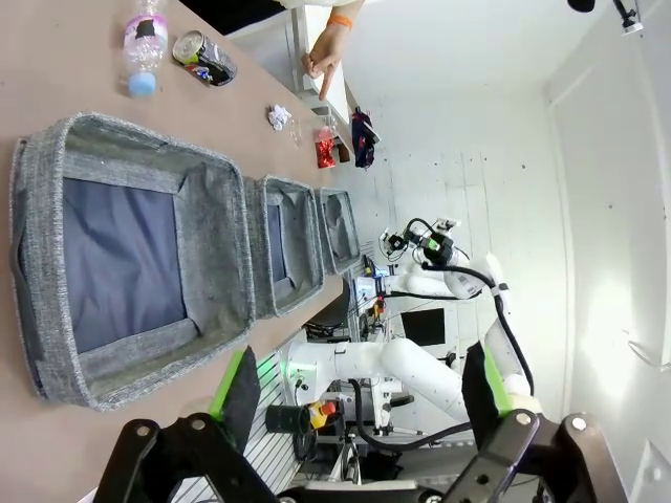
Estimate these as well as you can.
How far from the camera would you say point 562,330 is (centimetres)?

About 345.4 centimetres.

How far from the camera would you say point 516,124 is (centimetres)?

I'd say 348.1 centimetres.

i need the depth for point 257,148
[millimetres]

That's 723 millimetres.

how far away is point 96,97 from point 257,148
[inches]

About 16.3 inches, straight-line.

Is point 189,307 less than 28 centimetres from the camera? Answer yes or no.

no

